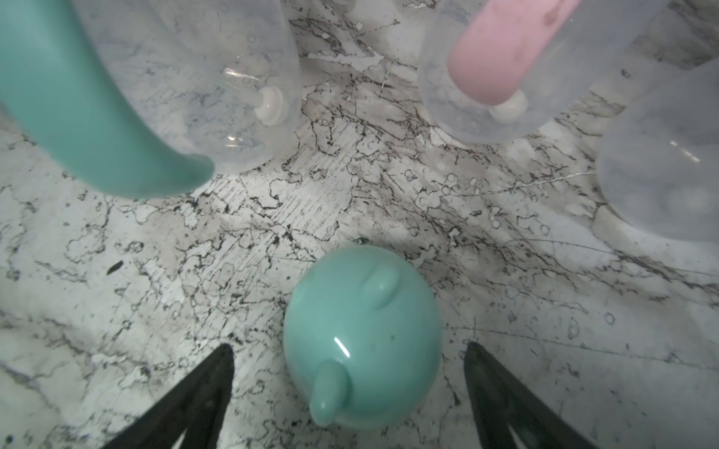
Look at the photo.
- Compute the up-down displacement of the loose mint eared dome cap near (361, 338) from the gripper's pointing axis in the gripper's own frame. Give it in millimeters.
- up by 18 mm
